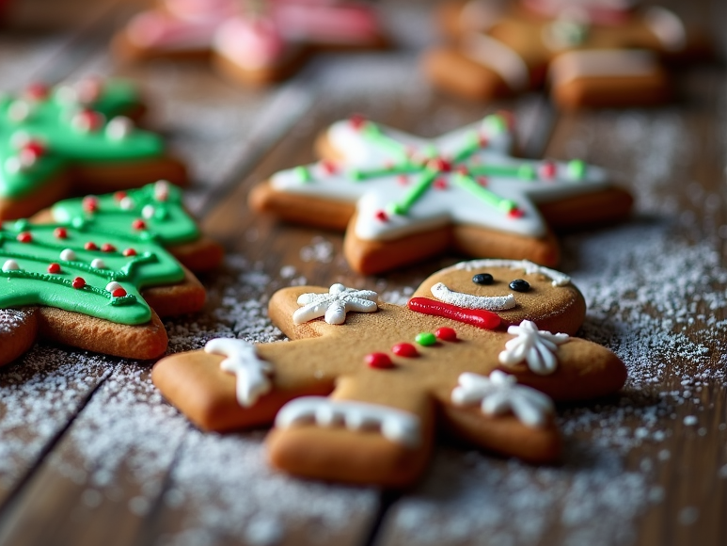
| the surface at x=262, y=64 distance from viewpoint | 492 mm |
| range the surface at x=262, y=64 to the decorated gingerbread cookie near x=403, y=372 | 177 mm |
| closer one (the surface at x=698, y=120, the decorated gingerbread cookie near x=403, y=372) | The decorated gingerbread cookie near x=403, y=372 |
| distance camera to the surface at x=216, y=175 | 440 mm |
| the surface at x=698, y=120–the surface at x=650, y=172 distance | 40 mm |
